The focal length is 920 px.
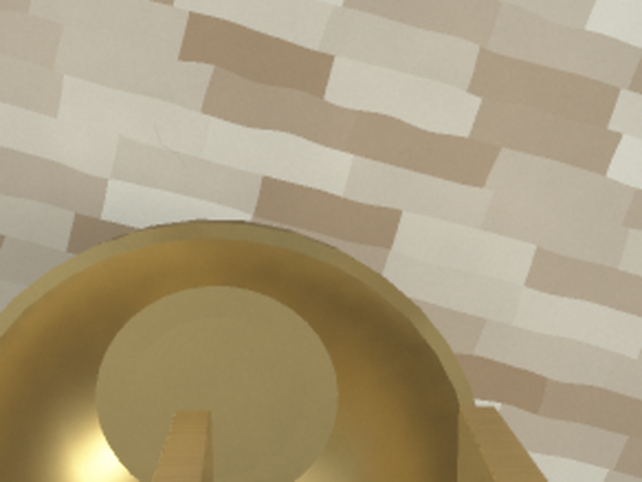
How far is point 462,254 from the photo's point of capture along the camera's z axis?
218 millimetres

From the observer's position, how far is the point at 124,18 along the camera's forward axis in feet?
0.639

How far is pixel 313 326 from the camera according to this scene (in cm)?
21.5

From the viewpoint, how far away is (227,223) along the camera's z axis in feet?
0.557

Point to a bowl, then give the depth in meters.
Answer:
(280, 397), 0.220 meters

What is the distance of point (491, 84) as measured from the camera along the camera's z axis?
0.206 meters

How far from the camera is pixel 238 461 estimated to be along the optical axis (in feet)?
0.737

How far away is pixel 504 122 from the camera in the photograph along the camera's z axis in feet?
0.687

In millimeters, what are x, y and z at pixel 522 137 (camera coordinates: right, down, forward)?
(45, -24, 211)

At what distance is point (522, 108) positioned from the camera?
0.209m
